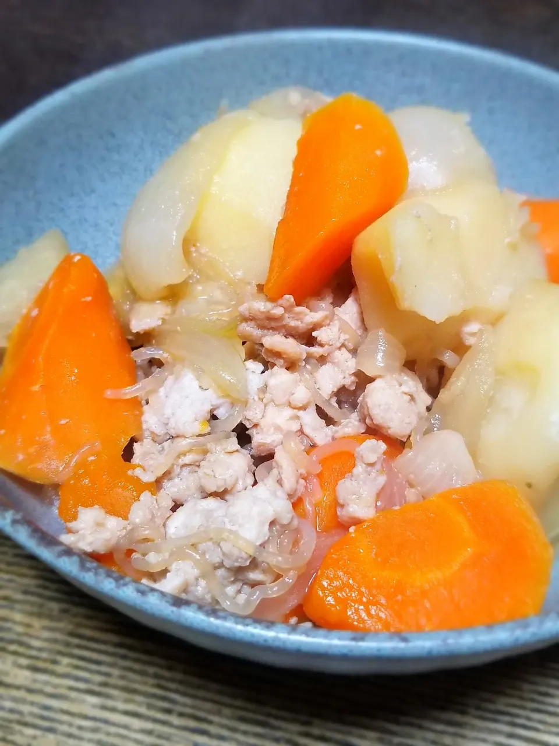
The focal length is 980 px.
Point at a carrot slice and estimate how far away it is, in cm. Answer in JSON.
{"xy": [335, 193], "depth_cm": 20.8}
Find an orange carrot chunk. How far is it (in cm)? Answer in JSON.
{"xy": [435, 566], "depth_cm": 17.9}
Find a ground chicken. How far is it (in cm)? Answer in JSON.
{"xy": [234, 517], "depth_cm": 18.7}
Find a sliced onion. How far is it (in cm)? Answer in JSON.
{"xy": [173, 207], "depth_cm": 21.9}
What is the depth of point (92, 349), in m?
0.211
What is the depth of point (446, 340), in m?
0.210
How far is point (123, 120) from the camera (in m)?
0.265
